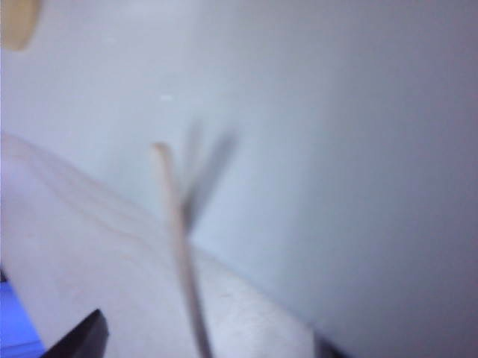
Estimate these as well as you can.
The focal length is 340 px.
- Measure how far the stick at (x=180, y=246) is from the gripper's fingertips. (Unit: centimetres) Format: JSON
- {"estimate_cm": 7.5}
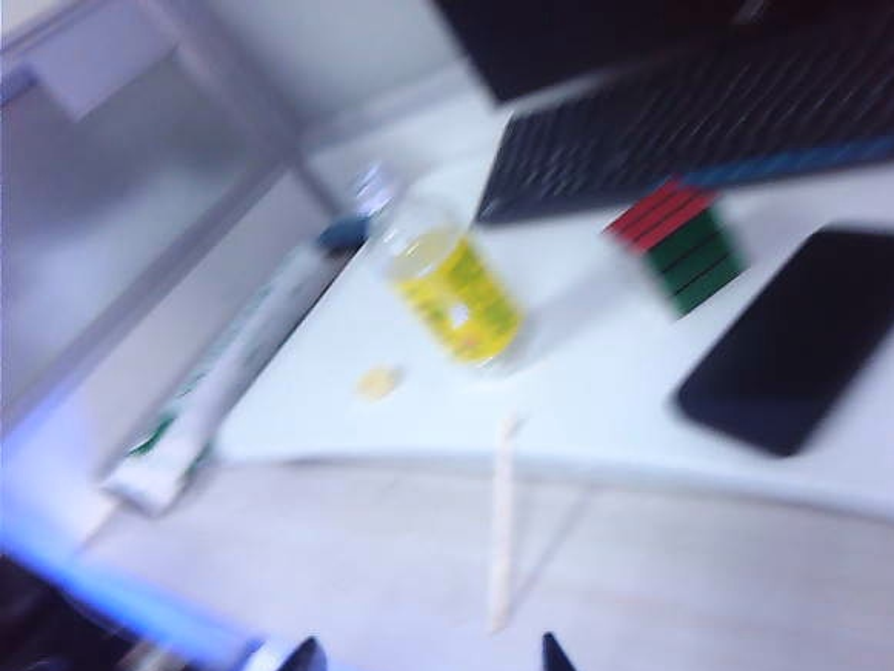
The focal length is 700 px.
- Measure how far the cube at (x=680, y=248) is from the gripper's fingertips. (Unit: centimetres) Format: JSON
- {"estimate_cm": 37.8}
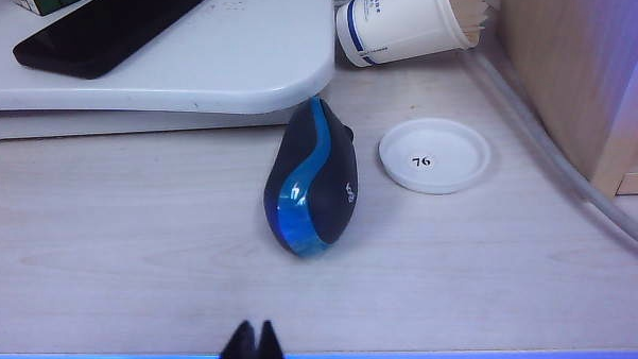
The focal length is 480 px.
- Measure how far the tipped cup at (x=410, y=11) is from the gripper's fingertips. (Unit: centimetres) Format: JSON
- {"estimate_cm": 28.5}
